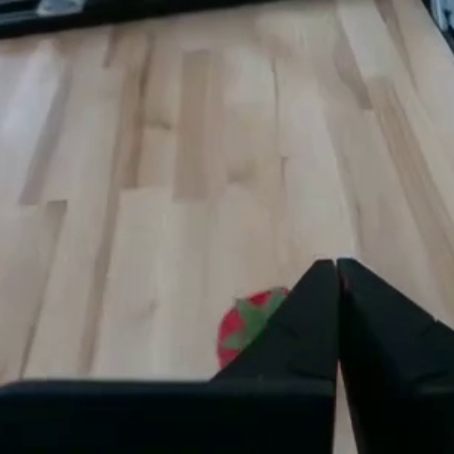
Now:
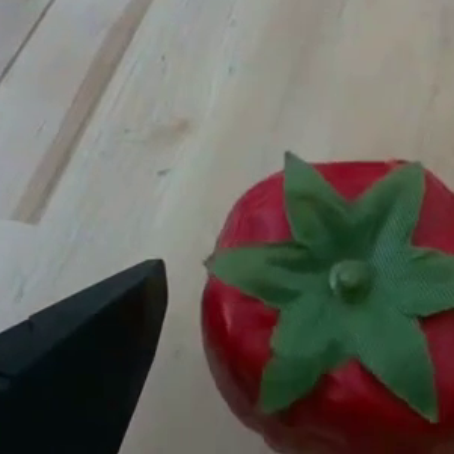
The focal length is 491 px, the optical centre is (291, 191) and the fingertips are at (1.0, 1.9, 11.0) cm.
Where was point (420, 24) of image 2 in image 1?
[260, 213]
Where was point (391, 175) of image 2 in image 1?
[272, 294]
